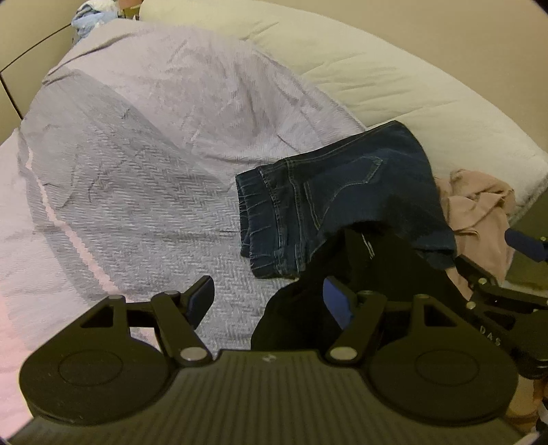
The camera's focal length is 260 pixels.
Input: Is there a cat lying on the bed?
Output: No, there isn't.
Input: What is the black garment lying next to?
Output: A dark blue garment
Input: I want the one farther from the camera, the black garment at (377, 270) or the crumpled beige garment at (480, 209).
Output: The crumpled beige garment.
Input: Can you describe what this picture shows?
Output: A black two-fingered gripper is held over a bed with a patterned grey and pinkish cover, where dark blue, black and beige clothes lie in a heap beside a rolled-back cream cover.
